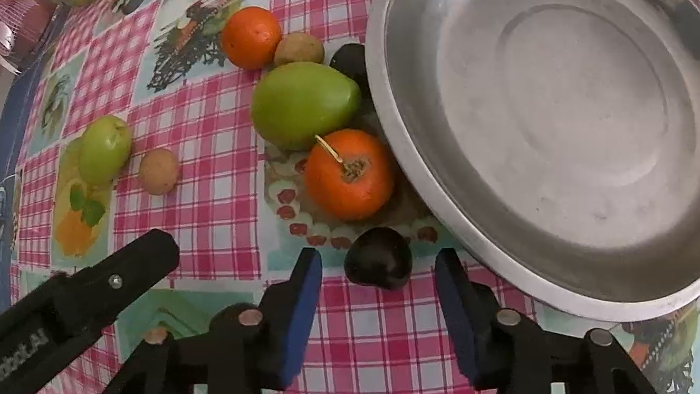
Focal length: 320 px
Prompt: If this image were projected onto a thin translucent screen, which side of the dark fruit near (377,260) would the orange near (251,34) seem to be on, left or right, to someone standing beside the projector?
Response: left

Prompt: If the image were displayed upside down on a monitor, which of the orange near (251,34) or the dark fruit near (377,260) would a viewer see further down the screen?
Response: the orange

Prompt: If your eyes travel up the frame, which of the dark fruit near (377,260) or the orange near (251,34) is the final one they meet?
Response: the orange

